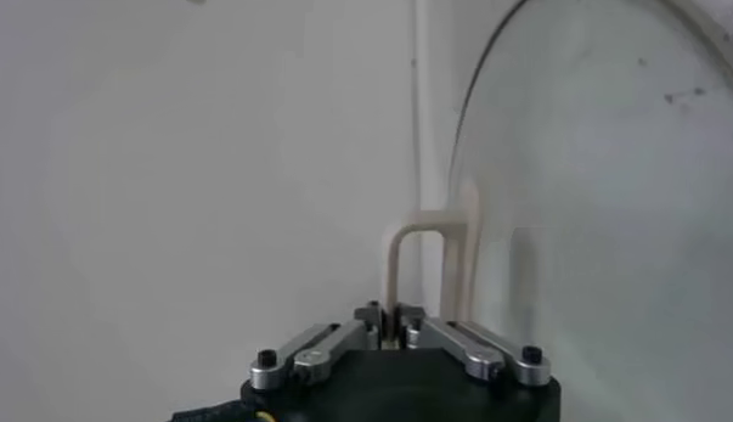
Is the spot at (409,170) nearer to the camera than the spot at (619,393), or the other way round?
spot at (619,393)
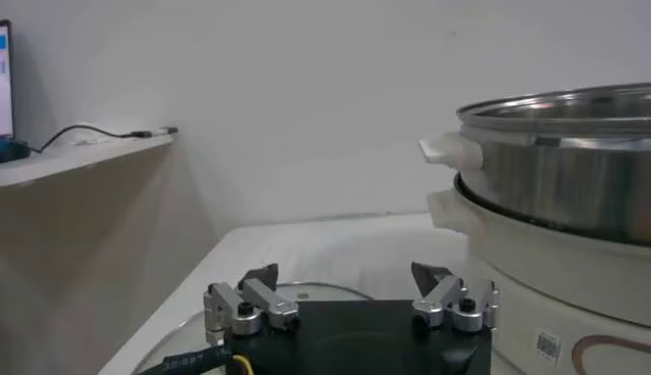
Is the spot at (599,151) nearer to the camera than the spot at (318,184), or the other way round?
spot at (599,151)
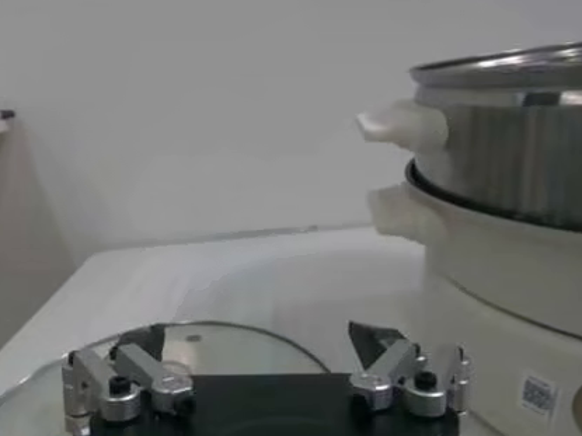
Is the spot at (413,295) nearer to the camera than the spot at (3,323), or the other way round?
spot at (413,295)
